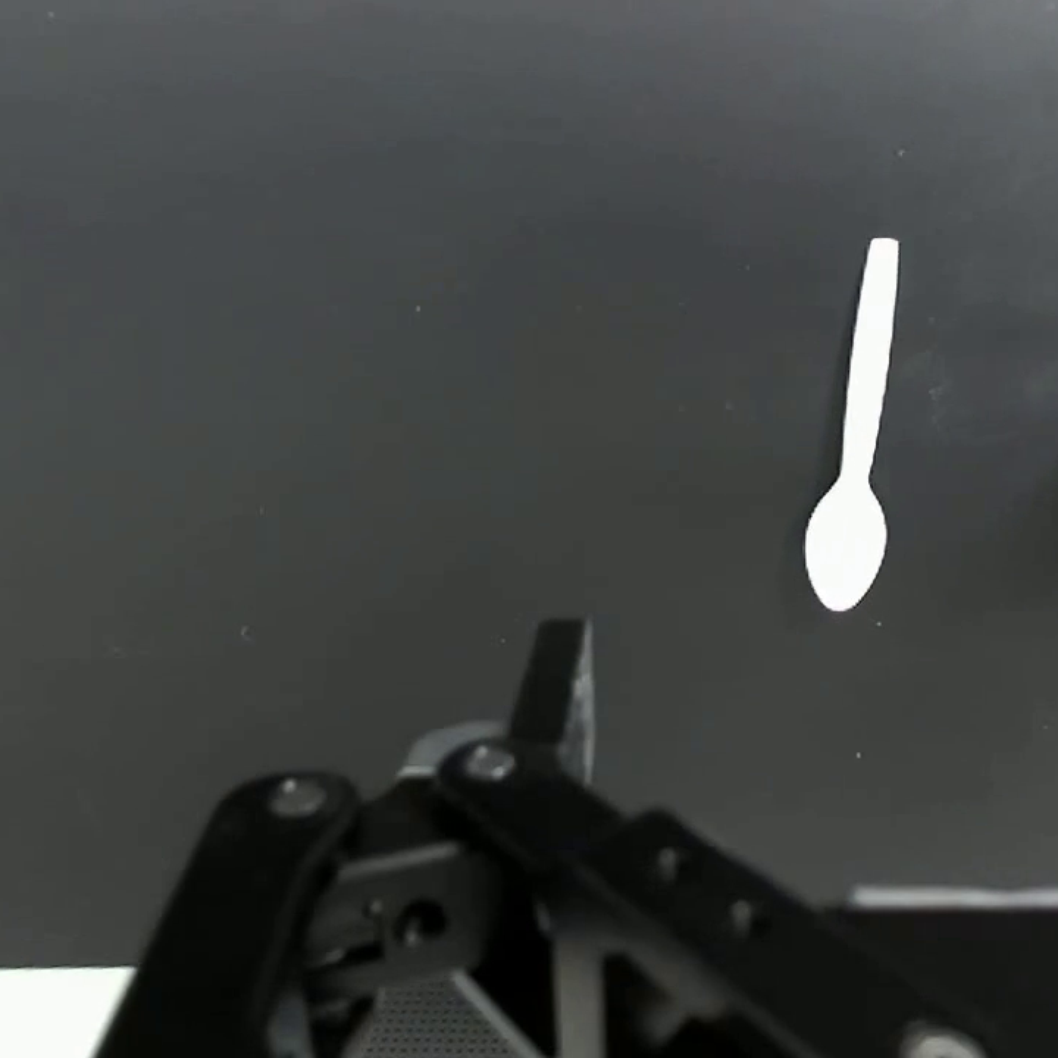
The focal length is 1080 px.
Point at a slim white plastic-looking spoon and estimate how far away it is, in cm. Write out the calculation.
Position in the image: (845, 538)
Edge pixels: (835, 610), (888, 238)
Size in pixels = √((888 − 835)² + (610 − 238)²) = 376 px
True size ≈ 15.0 cm
Distance = focal length × true size / size in pixels = 1080 × 15.0 / 376 = 43.1 cm
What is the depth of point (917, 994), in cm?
7.5
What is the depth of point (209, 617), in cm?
46.3
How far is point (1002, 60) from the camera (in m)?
0.361
